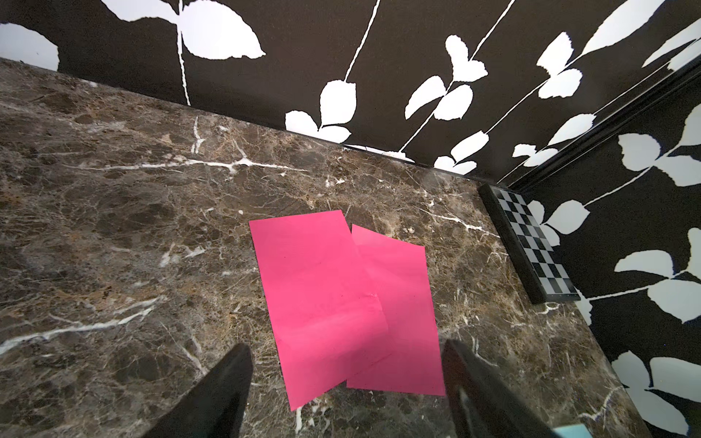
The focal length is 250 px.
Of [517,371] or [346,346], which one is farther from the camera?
[517,371]

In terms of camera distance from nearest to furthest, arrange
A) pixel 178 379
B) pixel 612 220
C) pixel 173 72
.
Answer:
pixel 178 379, pixel 173 72, pixel 612 220

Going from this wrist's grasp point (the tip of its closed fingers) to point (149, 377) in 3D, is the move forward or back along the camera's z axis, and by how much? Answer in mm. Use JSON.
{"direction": "forward", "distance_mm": 123}

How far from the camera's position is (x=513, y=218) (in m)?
0.60

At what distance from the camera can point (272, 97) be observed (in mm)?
430

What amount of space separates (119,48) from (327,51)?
0.29 meters

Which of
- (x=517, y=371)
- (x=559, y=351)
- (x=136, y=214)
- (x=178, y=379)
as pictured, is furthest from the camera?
(x=559, y=351)

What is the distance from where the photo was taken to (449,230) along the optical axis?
1.699 ft

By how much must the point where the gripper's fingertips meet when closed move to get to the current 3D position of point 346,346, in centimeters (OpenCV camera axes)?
(0.3, 10.6, 21.0)

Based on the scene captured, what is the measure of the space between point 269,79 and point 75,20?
0.24 meters

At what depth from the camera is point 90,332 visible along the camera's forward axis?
0.22 m

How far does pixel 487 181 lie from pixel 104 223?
33.79 inches

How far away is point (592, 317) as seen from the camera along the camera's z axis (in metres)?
0.62

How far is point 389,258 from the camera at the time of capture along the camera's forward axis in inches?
15.97

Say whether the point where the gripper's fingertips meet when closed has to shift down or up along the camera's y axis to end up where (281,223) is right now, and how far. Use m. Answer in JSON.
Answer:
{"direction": "up", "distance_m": 0.036}

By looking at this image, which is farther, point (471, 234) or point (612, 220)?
point (612, 220)

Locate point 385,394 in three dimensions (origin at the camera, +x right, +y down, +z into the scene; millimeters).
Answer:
(50, 206, 297)

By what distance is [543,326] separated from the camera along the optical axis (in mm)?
493

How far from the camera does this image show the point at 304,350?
11.11 inches

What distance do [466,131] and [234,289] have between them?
56.4 centimetres

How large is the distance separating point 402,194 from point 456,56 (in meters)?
0.24

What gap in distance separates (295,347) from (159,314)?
142mm

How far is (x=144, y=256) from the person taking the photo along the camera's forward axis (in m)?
0.26

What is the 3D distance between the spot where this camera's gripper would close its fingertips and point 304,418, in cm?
21.9

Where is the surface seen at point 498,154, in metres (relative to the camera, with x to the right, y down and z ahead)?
(0.415, -0.146, 0.658)

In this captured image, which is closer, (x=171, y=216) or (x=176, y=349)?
(x=176, y=349)

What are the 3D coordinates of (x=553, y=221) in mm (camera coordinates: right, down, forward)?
(610, 23, 715)
